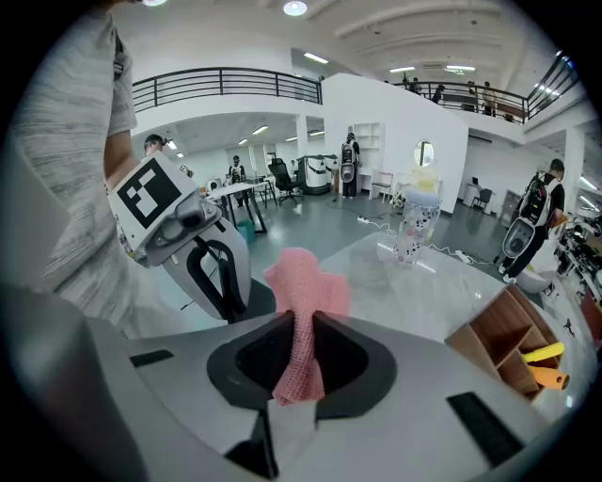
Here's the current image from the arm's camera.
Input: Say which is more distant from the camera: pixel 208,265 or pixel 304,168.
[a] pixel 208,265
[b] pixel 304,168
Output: [b]
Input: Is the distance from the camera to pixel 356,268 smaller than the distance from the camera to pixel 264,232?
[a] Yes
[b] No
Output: [a]
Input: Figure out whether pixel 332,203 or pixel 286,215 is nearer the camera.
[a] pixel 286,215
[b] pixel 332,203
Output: [a]
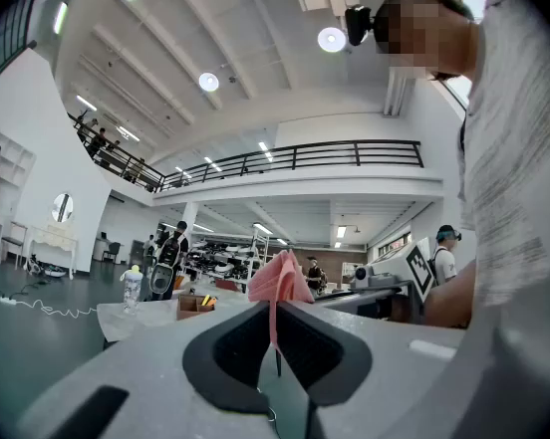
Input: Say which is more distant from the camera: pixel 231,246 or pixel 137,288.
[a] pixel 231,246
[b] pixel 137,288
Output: [a]
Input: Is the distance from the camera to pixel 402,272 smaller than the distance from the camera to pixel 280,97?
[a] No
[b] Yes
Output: [b]
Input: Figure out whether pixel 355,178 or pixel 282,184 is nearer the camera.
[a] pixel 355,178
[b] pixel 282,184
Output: [a]
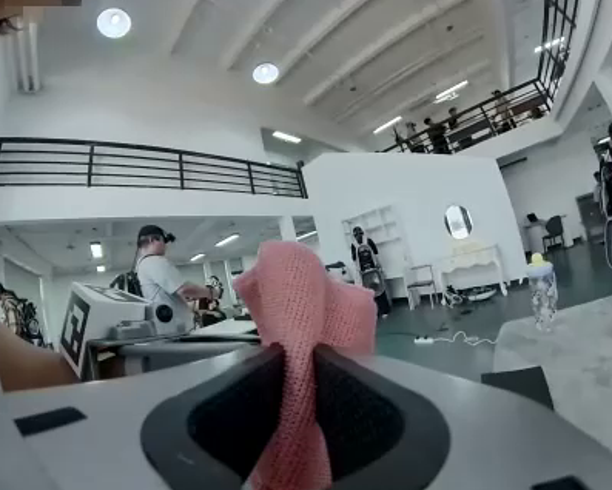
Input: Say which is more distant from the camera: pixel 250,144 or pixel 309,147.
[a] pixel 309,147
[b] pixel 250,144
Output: [a]
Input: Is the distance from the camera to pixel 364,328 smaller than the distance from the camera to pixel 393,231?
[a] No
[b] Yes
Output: [b]
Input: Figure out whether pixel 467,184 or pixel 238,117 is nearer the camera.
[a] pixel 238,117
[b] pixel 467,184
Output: [b]
